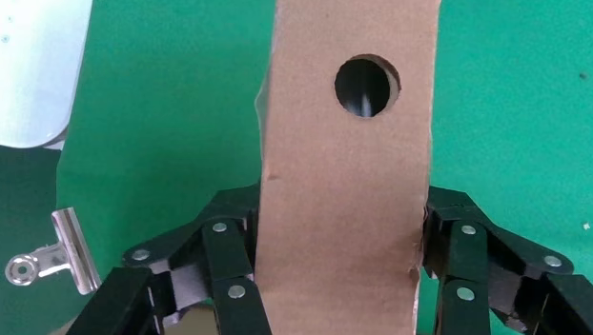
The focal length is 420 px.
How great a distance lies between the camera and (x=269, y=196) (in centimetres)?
12.9

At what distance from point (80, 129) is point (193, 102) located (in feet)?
0.344

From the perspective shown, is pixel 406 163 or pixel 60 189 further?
pixel 60 189

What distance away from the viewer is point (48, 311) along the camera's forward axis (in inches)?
41.94

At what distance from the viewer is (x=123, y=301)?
0.092m

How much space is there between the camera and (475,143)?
35.9 cm

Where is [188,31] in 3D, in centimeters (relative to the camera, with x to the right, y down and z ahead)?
(-9.6, -12.2, 37.5)

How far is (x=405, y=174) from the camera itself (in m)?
0.127

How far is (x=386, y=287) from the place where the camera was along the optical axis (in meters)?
0.128

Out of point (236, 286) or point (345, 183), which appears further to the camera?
point (345, 183)

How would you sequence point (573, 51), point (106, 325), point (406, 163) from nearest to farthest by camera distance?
point (106, 325), point (406, 163), point (573, 51)

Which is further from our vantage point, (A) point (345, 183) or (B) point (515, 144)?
(B) point (515, 144)

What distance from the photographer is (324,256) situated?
0.129 meters

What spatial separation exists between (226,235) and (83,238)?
31.3cm

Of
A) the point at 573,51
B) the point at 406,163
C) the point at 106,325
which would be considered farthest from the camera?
the point at 573,51

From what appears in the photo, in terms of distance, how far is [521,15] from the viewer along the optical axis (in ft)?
1.165

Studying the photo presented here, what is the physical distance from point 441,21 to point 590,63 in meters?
0.136

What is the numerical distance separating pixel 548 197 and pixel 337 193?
310 mm

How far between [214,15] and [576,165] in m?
0.347

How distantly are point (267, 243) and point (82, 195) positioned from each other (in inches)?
12.28

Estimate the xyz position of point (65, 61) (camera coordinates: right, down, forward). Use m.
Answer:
(-0.396, -0.183, 0.726)

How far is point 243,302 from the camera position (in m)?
0.090

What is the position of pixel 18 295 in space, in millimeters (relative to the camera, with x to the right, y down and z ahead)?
(-697, 322, 1070)
